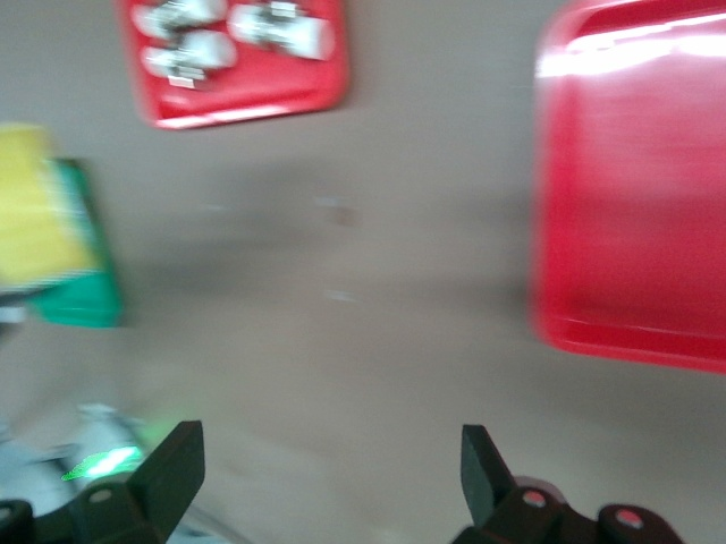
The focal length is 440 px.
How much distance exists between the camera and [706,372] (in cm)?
43.5

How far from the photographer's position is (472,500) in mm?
131

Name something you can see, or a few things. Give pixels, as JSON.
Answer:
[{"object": "tape", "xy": [33, 204]}]

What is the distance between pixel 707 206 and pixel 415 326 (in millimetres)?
332

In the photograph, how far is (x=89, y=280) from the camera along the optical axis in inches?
35.24

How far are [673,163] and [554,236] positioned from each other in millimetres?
119

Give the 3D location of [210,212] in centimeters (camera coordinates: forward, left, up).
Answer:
(69.0, 24.5, 9.7)

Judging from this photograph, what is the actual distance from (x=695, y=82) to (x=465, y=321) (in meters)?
0.322

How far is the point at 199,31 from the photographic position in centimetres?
55.8

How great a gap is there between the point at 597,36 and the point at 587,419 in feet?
1.323

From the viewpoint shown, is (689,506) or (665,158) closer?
(665,158)

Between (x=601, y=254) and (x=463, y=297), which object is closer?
(x=601, y=254)

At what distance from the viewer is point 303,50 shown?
48.7 cm

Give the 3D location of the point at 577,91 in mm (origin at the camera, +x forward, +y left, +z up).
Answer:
(408, -199, 171)

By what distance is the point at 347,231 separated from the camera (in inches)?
22.88

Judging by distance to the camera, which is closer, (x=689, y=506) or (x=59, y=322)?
(x=689, y=506)

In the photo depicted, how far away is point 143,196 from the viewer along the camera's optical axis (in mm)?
754

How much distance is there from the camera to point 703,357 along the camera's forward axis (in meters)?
0.405
